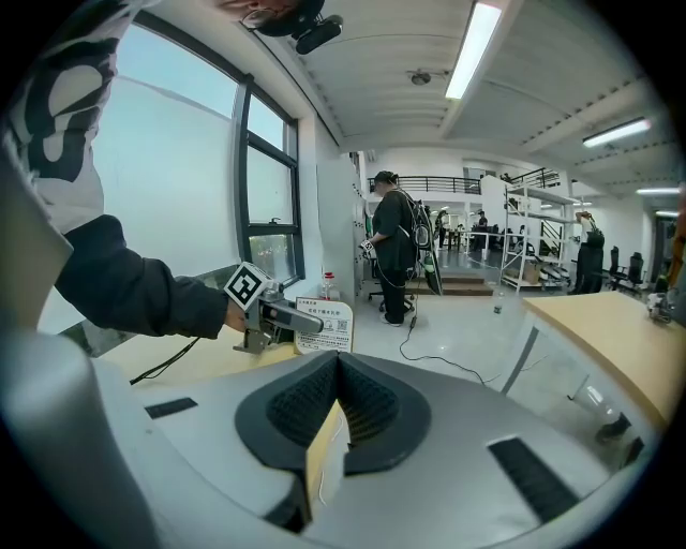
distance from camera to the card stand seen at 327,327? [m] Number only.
0.28
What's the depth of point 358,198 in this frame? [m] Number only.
2.05
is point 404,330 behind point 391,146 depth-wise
no
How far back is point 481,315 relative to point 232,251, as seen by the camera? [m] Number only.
0.40
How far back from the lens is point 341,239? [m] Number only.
1.86
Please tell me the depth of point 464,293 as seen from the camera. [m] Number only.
2.12
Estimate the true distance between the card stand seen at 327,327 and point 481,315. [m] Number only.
2.17
